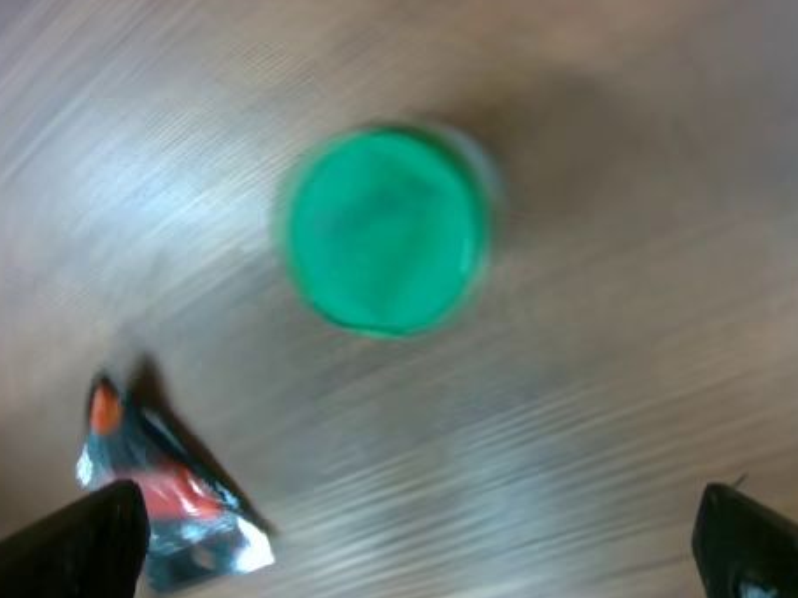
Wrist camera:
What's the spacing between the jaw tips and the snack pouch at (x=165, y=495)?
approx. 0.272 metres
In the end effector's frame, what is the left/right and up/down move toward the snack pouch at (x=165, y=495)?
left 0.143 metres; down 0.159 metres
